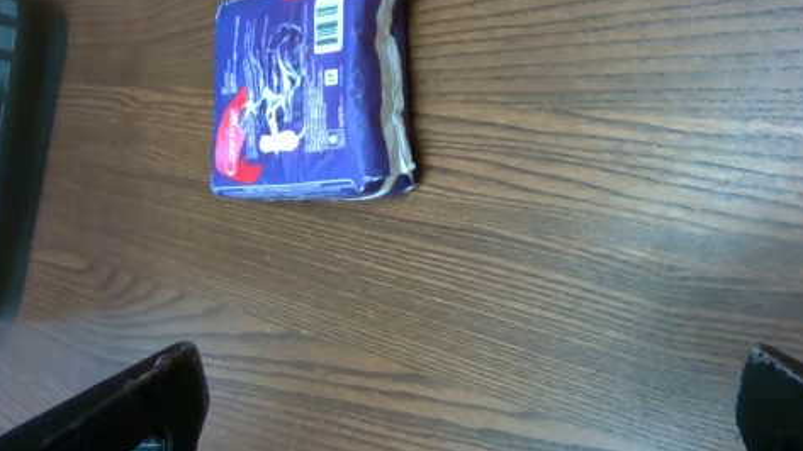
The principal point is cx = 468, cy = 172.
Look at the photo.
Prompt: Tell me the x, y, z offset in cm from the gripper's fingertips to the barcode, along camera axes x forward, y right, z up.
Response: (20.9, -7.7, 12.8)

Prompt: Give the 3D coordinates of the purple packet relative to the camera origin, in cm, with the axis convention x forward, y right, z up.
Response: (30.5, -8.8, 4.6)

